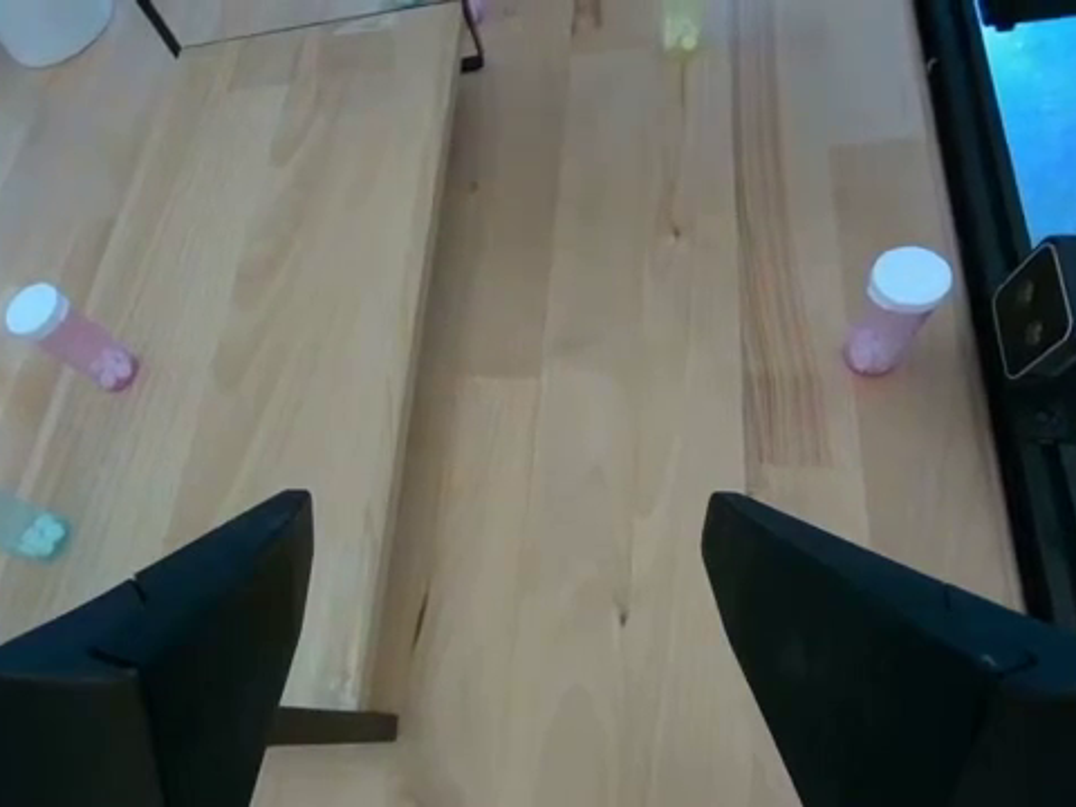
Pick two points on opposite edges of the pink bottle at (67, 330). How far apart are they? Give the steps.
Actual size ~ 6.5 cm
Opposite edges: (15, 299), (136, 372)
Size in pixels = sqrt((136 - 15)**2 + (372 - 299)**2) = 141 px
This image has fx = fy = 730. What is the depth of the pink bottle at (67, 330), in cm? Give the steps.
Distance from the camera = focal length * actual size / size in pixels = 730 * 6.5 / 141 = 33.7 cm
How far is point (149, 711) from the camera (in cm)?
6.0
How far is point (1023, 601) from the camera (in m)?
0.273
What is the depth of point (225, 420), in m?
0.344
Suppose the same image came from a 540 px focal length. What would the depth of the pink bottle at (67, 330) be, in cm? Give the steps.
Distance from the camera = focal length * actual size / size in pixels = 540 * 6.5 / 141 = 24.9 cm
